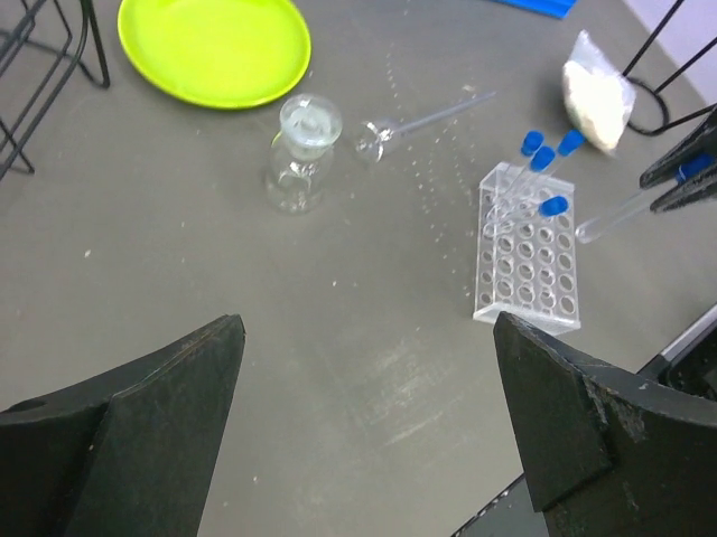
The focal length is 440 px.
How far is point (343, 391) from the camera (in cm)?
30.6
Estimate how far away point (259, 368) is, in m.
0.296
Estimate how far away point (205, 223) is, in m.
0.320
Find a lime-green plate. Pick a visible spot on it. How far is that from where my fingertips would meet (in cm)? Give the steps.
Where the fingertips would meet: at (367, 325), depth ≈ 14.9 cm
Lime-green plate: at (213, 53), depth ≈ 36.5 cm
Ahead = object depth - fingertip depth = 36.5 - 14.9 = 21.6 cm
Right of the fingertips ≈ -12.8 cm
Down from the fingertips ≈ -20.1 cm
Total distance = √(ahead² + right² + down²) = √(21.6² + (-12.8)² + (-20.1)²) = 32.2 cm
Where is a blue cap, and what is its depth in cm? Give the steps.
Location: (533, 140)
Edge pixels: (525, 156), (538, 131)
Size in pixels = √((538 - 525)² + (156 - 131)²) = 28 px
Actual size ≈ 1.9 cm
Depth = focal length × actual size / size in pixels = 440 × 1.9 / 28 = 29.9 cm
